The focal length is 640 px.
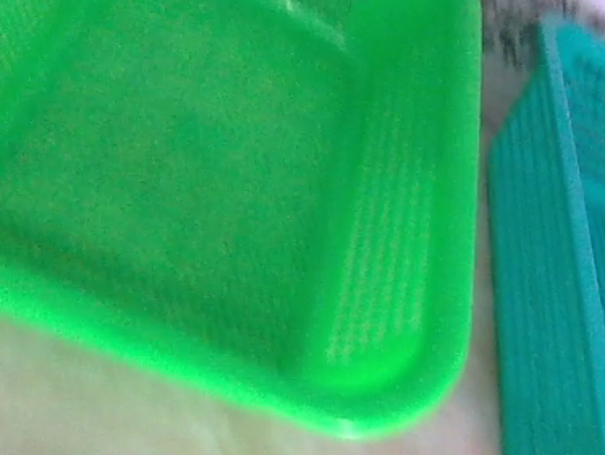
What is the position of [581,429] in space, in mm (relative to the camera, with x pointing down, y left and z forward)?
(94, -130, 289)

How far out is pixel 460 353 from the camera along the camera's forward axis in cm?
26.4

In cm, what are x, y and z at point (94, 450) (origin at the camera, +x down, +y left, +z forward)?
(9.8, 9.2, 27.2)

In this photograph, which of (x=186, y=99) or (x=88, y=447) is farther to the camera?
(x=186, y=99)

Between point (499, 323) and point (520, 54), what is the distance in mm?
242

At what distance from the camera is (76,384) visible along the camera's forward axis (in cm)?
28.4

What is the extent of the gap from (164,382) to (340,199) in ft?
0.546

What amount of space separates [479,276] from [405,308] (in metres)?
0.161

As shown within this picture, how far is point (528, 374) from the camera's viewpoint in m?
0.359

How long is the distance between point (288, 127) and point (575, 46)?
8.53 inches

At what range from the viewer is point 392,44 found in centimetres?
47.3

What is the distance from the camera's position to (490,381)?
39.4 cm

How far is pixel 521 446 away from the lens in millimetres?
346

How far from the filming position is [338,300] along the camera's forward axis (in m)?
0.353

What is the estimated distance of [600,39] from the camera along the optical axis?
1.536 ft

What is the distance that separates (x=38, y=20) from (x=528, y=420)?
1.139 feet

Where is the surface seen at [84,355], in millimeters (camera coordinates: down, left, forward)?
(60, 102, 293)

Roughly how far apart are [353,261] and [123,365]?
0.140 meters

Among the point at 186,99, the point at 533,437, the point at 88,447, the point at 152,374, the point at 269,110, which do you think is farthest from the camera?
the point at 269,110

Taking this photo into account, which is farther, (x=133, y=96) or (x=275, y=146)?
(x=275, y=146)

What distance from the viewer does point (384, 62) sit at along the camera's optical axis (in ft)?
1.571

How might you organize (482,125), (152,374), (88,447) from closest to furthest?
(88,447)
(152,374)
(482,125)

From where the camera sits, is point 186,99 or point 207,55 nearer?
point 186,99
